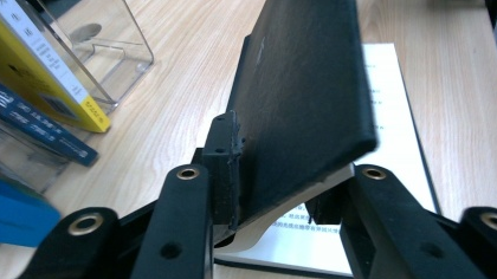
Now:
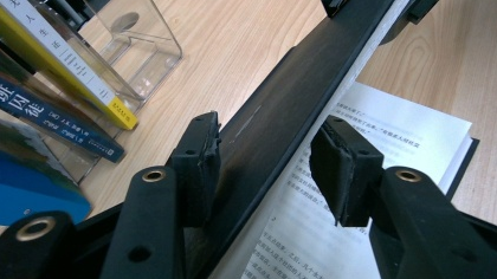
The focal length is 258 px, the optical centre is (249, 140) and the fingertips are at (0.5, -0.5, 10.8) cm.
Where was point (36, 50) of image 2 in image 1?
[1, 37]
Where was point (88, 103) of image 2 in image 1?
[53, 104]
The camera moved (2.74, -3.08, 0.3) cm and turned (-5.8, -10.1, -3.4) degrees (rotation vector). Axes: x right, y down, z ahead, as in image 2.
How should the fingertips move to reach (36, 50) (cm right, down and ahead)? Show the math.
Match in image 1: (1, 37)
Lens distortion: small
With the camera's turn undone = (1, 37) rotated by (5.8, 10.1, 3.4) degrees = (74, 10)
Parallax in y = 10 − 50 = -40 px
Pixels from centre = 10 − 140 = -130 px
Depth = (focal length × move down − pixels from centre × move ahead) / parallax = (258 × (-3.08) − (-130) × 0.3) / (-40) = (-794.64 − (-39)) / (-40) = -755.64 / (-40) = 18.9 cm
Right of the camera ≈ -15.8 cm
Down from the camera ≈ -6.7 cm
Offset = (right, down, depth) − fingertips = (-15.8, -6.7, 18.9) − (0.5, -0.5, 10.8) = (-16.3, -6.2, 8.1) cm
Would the fingertips close on that exact spot? no
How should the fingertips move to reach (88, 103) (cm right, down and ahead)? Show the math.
Match in image 1: (53, 104)
Lens distortion: small
With the camera's turn undone = (53, 104) rotated by (5.8, 10.1, 3.4) degrees = (117, 73)
Parallax in y = 73 − 103 = -30 px
Pixels from centre = 73 − 140 = -67 px
Depth = (focal length × move down − pixels from centre × move ahead) / parallax = (258 × (-3.08) − (-67) × 0.3) / (-30) = (-794.64 − (-20.1)) / (-30) = -774.54 / (-30) = 25.8 cm
Right of the camera ≈ -16.3 cm
Down from the camera ≈ -3.8 cm
Offset = (right, down, depth) − fingertips = (-16.3, -3.8, 25.8) − (0.5, -0.5, 10.8) = (-16.8, -3.3, 15.0) cm
Would the fingertips close on that exact spot? no
